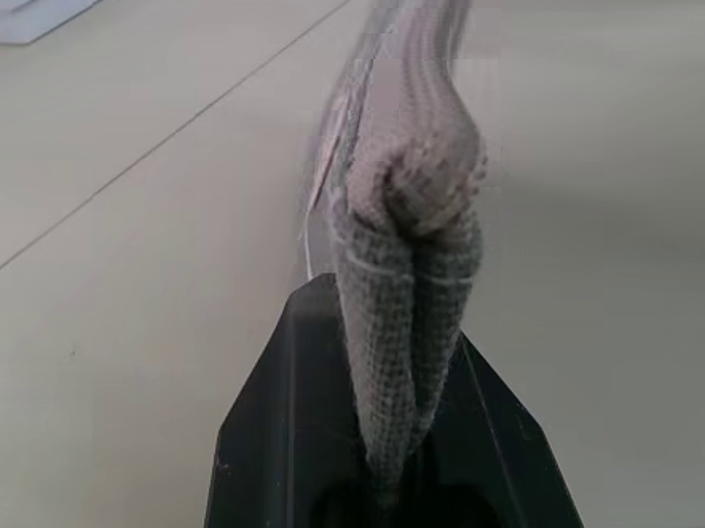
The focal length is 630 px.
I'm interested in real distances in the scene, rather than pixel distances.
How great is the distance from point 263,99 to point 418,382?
306 mm

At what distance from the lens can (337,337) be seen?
71mm

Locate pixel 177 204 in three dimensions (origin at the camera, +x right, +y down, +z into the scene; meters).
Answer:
(-0.080, -0.027, 0.281)

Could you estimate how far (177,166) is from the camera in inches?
12.08

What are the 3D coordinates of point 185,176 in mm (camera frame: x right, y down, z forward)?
(-81, -43, 298)

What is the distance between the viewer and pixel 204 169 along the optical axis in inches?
11.80

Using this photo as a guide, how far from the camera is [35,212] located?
0.975 ft

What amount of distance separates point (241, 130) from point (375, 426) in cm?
28.1

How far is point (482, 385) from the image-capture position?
69mm

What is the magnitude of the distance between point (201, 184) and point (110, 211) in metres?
0.04

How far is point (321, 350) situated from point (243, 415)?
0.01 metres

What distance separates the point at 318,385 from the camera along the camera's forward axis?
0.07m

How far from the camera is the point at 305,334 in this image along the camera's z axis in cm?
7.2

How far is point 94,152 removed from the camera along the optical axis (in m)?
0.33

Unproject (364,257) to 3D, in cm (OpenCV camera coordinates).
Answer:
(0.1, -0.1, 5.7)

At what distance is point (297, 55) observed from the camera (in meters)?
0.38

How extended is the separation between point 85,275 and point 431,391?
227 millimetres
